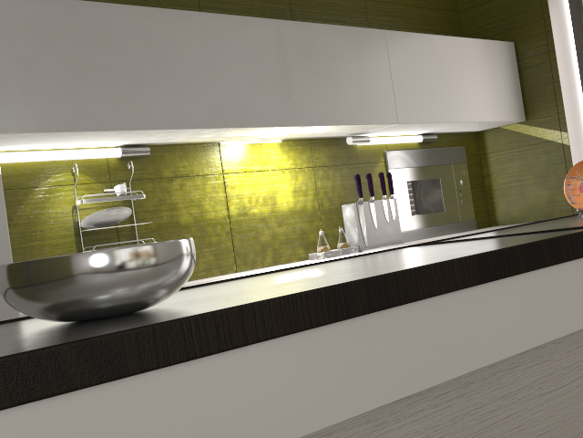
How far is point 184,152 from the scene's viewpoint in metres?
3.24

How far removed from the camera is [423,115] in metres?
3.74

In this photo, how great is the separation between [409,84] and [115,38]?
4.94 feet

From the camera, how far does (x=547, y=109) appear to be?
4234 millimetres

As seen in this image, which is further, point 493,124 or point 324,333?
point 493,124

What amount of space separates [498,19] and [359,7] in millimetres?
881

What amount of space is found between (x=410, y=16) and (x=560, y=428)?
2.85 meters

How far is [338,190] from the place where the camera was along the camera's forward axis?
380 cm

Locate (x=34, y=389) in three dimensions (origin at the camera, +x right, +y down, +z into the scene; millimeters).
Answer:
(-276, 182, 880)

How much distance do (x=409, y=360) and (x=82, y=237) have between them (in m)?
1.89

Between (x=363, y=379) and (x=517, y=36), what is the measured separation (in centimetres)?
353

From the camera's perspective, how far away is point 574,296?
1.64 meters

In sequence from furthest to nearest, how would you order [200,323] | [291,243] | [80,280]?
[291,243], [80,280], [200,323]

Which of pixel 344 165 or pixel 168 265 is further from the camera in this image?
pixel 344 165

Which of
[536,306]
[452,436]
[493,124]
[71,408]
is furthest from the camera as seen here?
[493,124]

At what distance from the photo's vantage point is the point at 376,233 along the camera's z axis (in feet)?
12.2

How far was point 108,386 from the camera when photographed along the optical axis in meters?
0.94

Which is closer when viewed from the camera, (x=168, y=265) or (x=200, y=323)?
(x=200, y=323)

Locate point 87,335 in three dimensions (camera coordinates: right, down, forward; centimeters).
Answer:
(-25, 15, 102)

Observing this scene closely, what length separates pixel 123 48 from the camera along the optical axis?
272 centimetres

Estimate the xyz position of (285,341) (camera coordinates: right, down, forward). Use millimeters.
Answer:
(-8, 170, 1123)

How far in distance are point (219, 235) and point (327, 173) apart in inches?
27.5

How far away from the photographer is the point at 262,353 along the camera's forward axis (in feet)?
3.59
